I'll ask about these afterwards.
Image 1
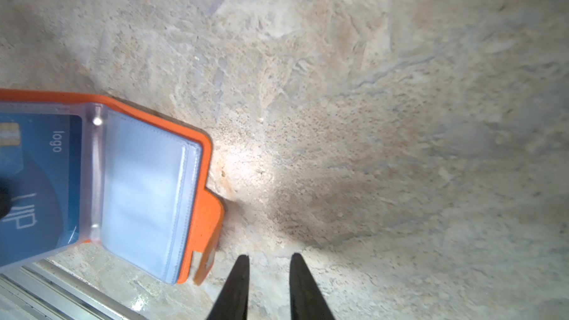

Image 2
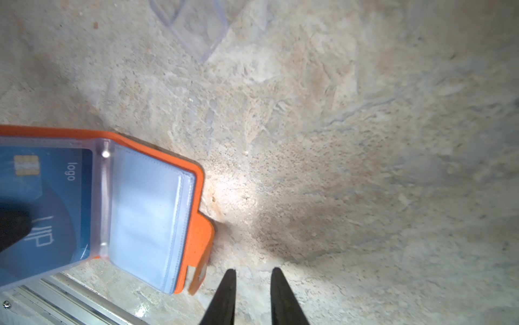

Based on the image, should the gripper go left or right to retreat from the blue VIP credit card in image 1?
Right.
